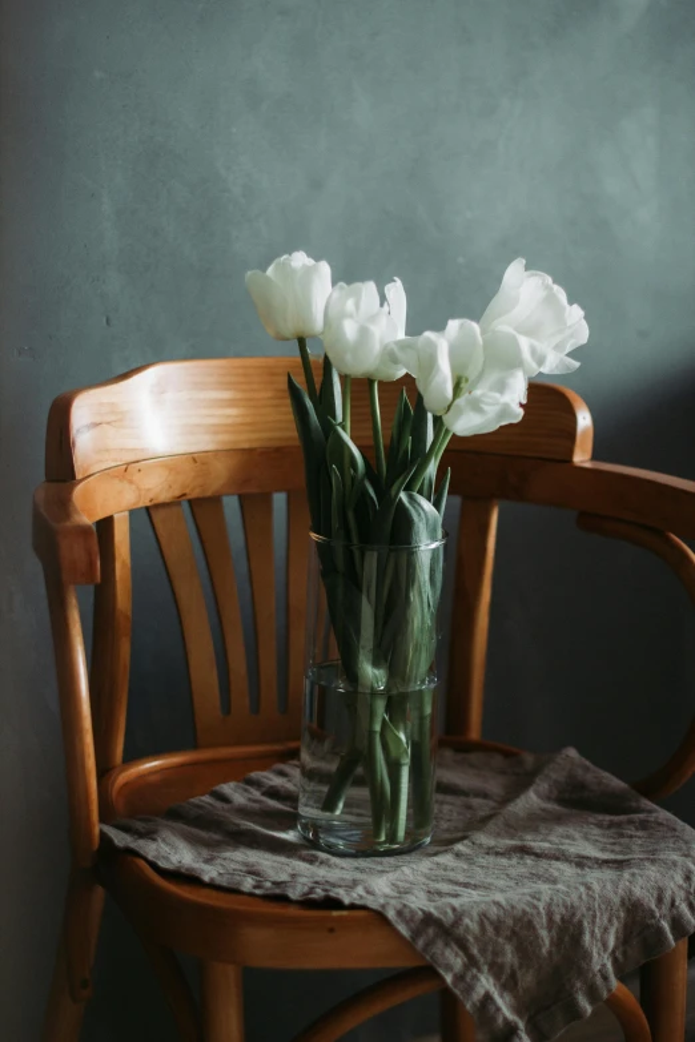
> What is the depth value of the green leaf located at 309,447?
Its depth is about 4.8 feet.
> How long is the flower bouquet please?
About 1.4 feet, I think.
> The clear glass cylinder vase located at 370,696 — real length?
Looks like 0.8 feet.
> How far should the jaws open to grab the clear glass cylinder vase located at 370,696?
Looks like 0.3 feet.
